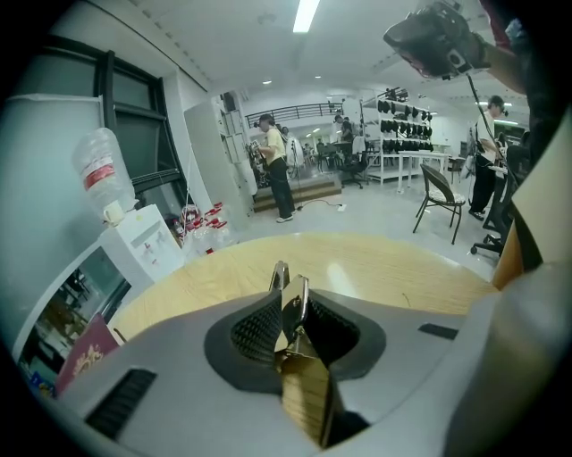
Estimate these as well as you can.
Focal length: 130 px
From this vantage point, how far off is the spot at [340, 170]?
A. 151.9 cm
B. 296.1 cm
B
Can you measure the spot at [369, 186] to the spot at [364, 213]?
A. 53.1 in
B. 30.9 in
A
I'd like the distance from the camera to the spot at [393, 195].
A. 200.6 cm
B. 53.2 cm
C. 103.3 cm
A
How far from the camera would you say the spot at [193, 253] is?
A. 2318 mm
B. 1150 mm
B
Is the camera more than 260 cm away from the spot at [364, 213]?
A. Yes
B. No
B
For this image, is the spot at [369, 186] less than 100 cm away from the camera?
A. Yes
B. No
B
